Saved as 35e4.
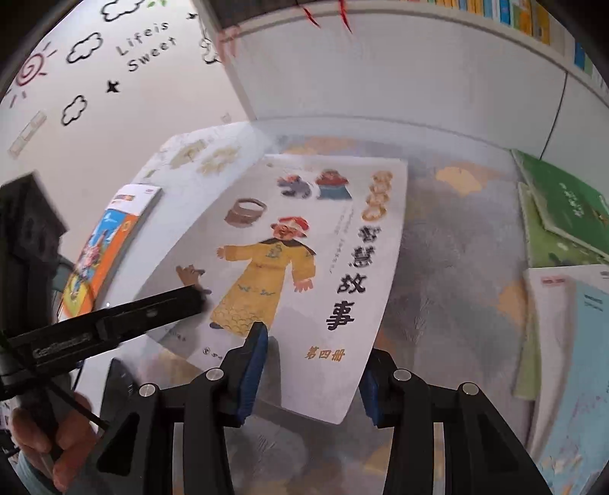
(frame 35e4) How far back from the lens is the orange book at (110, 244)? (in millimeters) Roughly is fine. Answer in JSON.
{"answer_mm": 288}

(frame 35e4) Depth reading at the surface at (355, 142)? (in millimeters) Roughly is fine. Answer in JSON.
{"answer_mm": 264}

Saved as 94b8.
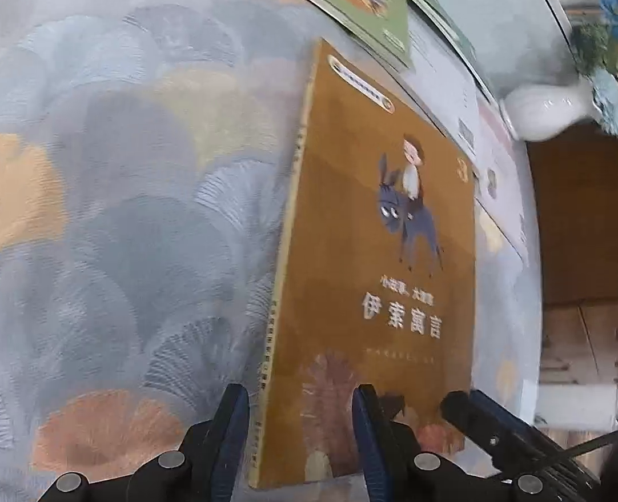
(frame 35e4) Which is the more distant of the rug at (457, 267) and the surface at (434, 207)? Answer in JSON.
{"answer": "surface at (434, 207)"}

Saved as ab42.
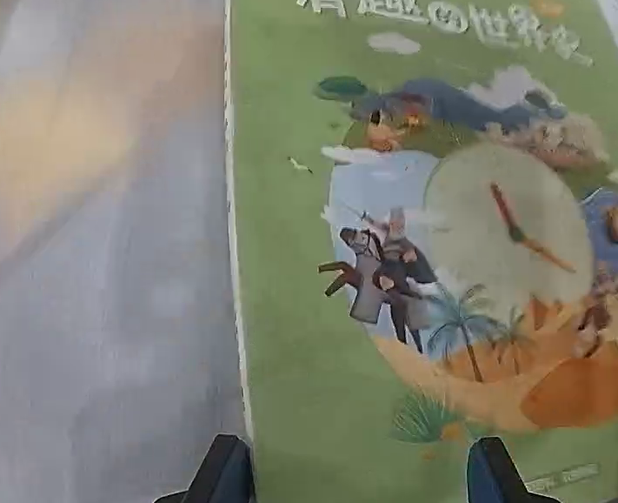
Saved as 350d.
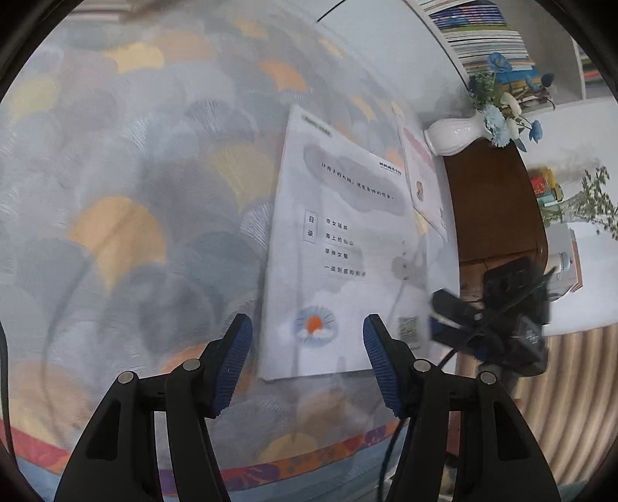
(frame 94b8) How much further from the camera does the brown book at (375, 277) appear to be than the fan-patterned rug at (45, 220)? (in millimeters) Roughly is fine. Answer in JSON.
{"answer_mm": 83}

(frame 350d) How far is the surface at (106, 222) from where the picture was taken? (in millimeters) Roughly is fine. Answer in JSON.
{"answer_mm": 98}

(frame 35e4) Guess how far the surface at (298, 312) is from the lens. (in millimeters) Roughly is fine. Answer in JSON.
{"answer_mm": 133}

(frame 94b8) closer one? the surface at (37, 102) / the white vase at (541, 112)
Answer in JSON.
{"answer": "surface at (37, 102)"}

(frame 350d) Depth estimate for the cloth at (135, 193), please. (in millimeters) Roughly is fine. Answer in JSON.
{"answer_mm": 111}

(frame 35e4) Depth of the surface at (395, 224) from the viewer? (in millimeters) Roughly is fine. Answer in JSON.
{"answer_mm": 161}

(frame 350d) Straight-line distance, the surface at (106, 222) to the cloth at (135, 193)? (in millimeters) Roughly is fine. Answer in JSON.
{"answer_mm": 25}

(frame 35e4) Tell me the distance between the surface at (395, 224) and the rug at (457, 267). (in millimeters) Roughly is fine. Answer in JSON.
{"answer_mm": 65}

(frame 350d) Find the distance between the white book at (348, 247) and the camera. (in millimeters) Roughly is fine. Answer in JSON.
{"answer_mm": 220}

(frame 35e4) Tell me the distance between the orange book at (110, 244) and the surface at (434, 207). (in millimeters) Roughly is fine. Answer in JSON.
{"answer_mm": 453}

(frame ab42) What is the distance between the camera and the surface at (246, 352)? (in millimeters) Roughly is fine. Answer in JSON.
{"answer_mm": 123}

